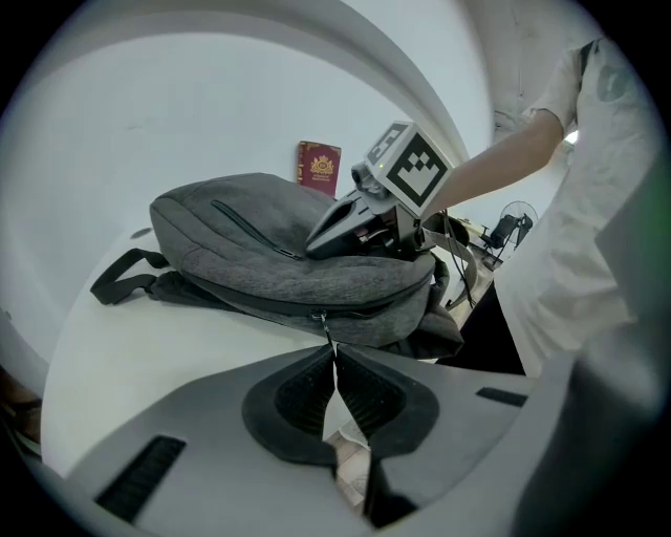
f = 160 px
- Which of the point at (263, 327) and the grey bag at (263, 226) is the camera farther from?
- The grey bag at (263, 226)
- How far away does the point at (330, 253) sit from the point where this was shot in millimetres?
- 199 millimeters
- Compute the depth of the point at (337, 180) in camera coordinates. In millimetres, please.
- 604 millimeters
- Find the depth of the point at (356, 126). In millimetres, please.
- 560 millimeters
- camera distance: the point at (231, 168) less than the point at (211, 230)? Reply YES or NO.
- NO
